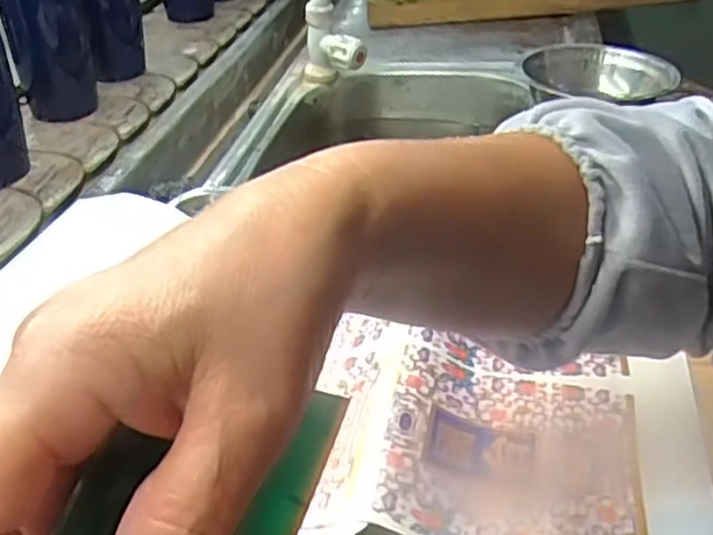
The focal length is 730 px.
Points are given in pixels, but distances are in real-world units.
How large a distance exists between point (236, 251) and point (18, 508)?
70mm

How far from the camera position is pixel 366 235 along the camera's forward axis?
0.633 feet

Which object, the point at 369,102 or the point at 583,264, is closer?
the point at 583,264

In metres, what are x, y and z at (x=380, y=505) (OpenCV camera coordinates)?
(0.012, 0.122, 0.378)

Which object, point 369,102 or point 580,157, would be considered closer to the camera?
point 580,157

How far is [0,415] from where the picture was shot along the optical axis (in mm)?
150

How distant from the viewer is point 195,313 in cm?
15.9

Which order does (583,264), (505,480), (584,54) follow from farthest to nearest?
(584,54), (505,480), (583,264)

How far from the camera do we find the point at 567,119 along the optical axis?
0.268 m

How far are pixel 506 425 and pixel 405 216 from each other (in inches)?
10.83

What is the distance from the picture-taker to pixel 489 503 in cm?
39.7

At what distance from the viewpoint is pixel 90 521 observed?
168mm

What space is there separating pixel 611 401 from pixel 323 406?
0.299m

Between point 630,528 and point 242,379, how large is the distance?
29.1 centimetres

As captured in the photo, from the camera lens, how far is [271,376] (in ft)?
0.531

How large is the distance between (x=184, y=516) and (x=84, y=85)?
2.614 feet

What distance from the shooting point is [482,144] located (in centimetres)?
24.4

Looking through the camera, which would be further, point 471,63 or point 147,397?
point 471,63

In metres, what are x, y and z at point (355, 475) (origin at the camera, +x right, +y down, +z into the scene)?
(-0.001, 0.112, 0.398)

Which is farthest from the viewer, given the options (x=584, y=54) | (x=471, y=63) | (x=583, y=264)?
(x=471, y=63)

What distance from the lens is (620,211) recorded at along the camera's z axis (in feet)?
0.845

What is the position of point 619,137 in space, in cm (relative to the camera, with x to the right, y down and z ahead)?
(9.3, -4.6, 26.1)

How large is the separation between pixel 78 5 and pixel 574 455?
75.5cm
